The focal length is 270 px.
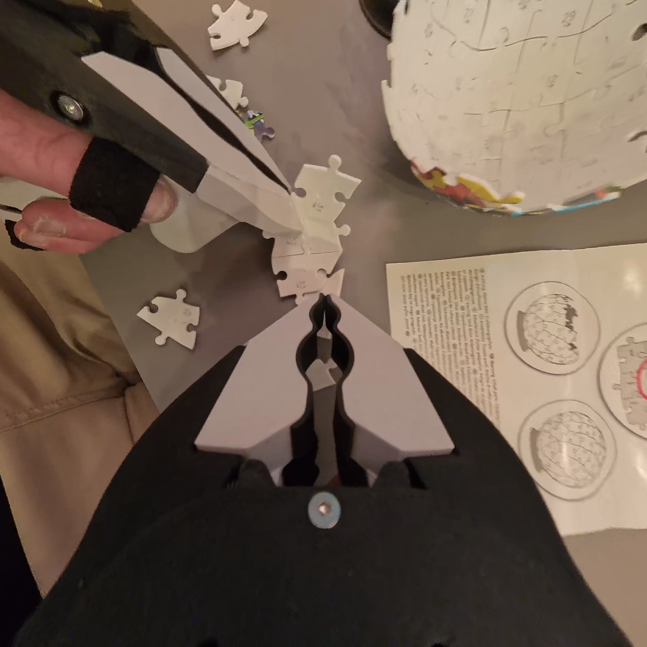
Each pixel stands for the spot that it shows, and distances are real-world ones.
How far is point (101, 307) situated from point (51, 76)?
0.183m

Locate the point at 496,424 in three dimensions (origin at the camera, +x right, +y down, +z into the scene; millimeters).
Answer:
(96, 56, 150)

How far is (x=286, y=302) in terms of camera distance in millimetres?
164

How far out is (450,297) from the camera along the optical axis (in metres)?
0.158

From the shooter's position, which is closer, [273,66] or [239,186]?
[239,186]

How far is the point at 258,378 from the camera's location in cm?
8.3

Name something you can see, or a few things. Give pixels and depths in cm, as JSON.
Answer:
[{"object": "printed instruction sheet", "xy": [525, 350], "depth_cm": 15.1}]

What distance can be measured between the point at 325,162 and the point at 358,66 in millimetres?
66

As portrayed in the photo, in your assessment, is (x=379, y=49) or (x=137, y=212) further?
(x=379, y=49)

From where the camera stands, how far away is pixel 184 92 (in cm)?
11.2

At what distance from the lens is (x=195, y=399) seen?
0.248ft

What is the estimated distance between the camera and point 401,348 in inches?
3.77

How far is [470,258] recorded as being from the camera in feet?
0.519

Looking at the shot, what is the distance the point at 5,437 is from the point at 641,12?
383 millimetres

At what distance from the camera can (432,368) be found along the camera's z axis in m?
0.087

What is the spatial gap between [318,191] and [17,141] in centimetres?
10.7

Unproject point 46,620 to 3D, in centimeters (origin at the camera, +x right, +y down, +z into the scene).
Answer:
(-4.1, 4.4, 4.0)

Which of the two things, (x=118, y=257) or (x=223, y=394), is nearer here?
(x=223, y=394)
